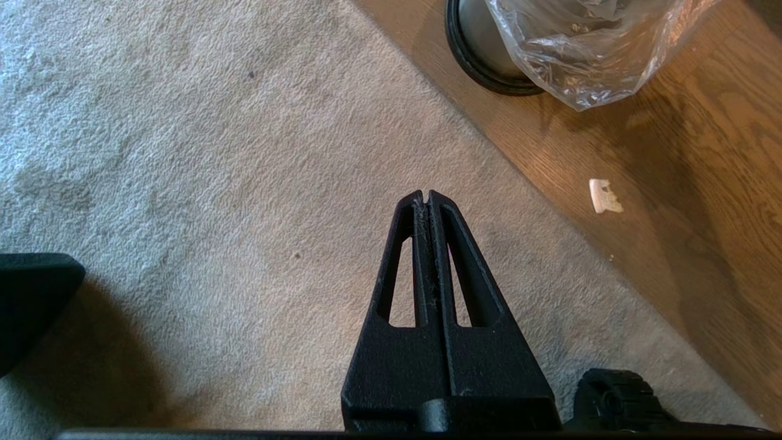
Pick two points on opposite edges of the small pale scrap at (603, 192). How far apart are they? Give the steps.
Actual span ~ 5.2 cm
Endpoints: (600, 179), (609, 211)
Span in the image = sqrt((609 - 600)**2 + (211 - 179)**2) = 33 px
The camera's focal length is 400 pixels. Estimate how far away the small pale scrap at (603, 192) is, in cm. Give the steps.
Depth = focal length * actual span / span in the image = 400 * 5.2 / 33 = 63.0 cm
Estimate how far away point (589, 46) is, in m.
0.36
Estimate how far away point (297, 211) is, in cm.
61.0
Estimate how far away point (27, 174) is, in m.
0.60
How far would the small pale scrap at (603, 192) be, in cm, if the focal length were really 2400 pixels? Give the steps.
Depth = focal length * actual span / span in the image = 2400 * 5.2 / 33 = 378.2 cm
